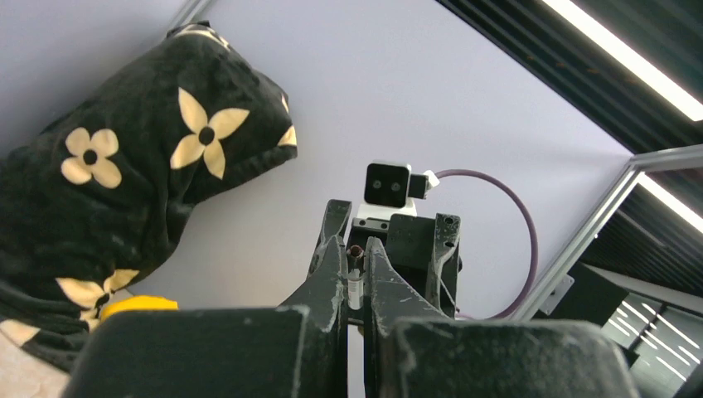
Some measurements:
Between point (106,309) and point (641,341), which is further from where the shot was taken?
Probably point (641,341).

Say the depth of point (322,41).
That's 81.5 cm.

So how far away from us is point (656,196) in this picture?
Somewhere near 270.3 cm.

